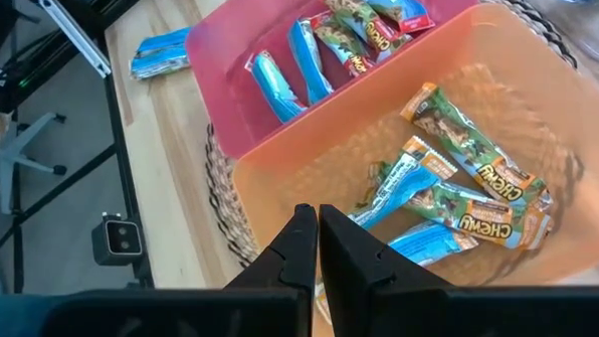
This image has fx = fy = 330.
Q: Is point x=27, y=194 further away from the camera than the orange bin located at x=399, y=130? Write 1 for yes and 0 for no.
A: 1
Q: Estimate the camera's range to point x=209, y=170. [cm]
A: approximately 39.6 centimeters
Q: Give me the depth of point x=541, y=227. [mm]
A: approximately 232 millimeters
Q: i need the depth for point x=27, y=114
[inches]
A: approximately 88.8 inches
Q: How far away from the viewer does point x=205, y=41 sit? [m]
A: approximately 0.384 meters
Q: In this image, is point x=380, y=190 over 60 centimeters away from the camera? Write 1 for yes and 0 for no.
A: 0
